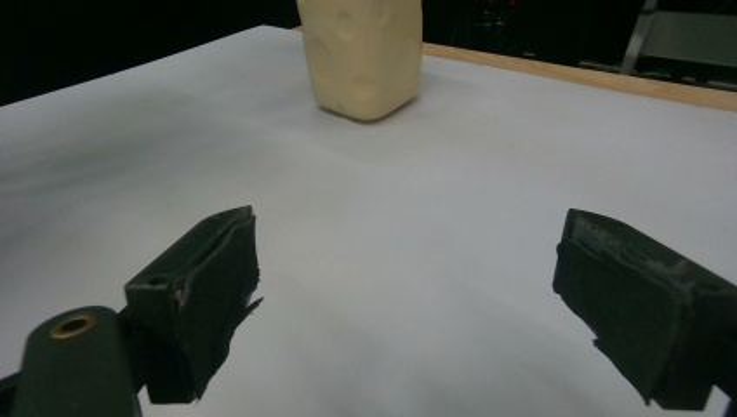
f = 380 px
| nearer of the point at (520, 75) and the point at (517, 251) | The point at (517, 251). |
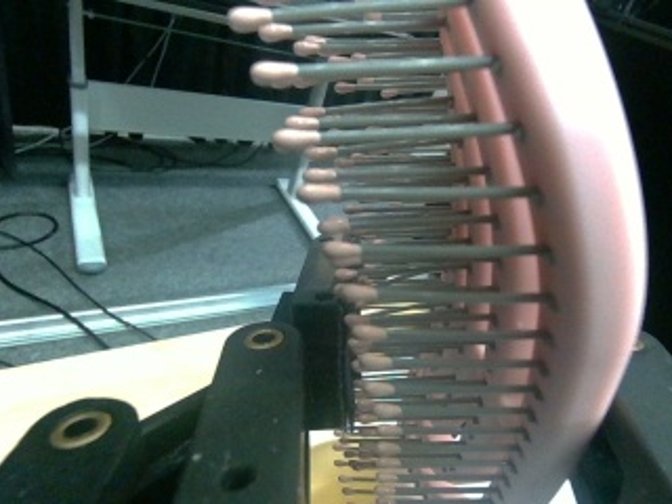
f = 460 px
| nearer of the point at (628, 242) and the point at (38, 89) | The point at (628, 242). |
